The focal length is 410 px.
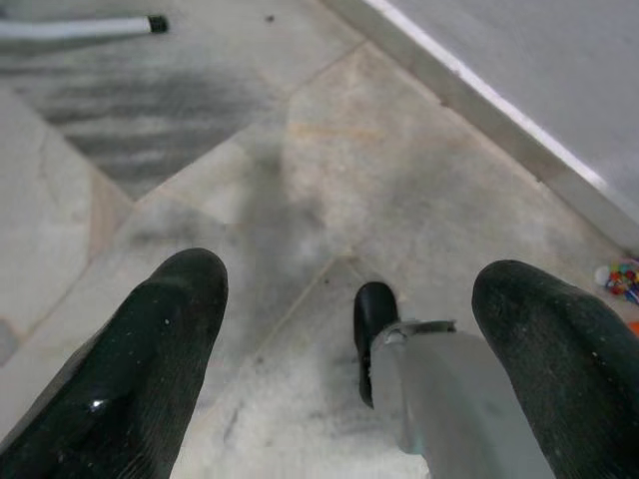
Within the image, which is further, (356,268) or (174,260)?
(356,268)

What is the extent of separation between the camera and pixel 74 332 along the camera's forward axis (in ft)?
2.221

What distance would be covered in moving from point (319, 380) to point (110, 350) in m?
0.630

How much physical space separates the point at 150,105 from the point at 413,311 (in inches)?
23.11

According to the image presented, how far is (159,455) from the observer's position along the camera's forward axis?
67 mm

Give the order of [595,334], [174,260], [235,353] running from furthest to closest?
[235,353], [174,260], [595,334]

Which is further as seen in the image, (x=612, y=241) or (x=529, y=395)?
(x=612, y=241)

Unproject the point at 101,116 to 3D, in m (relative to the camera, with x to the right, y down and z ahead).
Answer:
(-0.402, -0.222, 0.725)

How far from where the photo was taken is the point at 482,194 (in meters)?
0.696

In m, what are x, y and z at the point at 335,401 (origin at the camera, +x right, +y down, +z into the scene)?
(0.018, 0.260, 0.649)

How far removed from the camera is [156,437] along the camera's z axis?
0.212 ft

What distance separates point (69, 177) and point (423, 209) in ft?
2.046

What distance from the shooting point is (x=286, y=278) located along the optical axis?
2.221 feet

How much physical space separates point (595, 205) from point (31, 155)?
3.176 ft

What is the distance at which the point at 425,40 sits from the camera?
63.6 centimetres

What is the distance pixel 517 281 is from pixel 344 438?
63.4 cm

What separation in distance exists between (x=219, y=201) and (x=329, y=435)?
42.6 cm

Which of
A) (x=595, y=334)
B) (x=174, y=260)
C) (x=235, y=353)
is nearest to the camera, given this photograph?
(x=595, y=334)

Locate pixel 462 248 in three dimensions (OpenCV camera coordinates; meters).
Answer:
(0.234, 0.016, 0.685)

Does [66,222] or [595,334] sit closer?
[595,334]

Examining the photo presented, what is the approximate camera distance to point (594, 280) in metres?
0.680

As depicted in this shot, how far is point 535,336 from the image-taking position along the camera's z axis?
77 mm

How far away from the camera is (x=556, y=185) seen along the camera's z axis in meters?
0.677
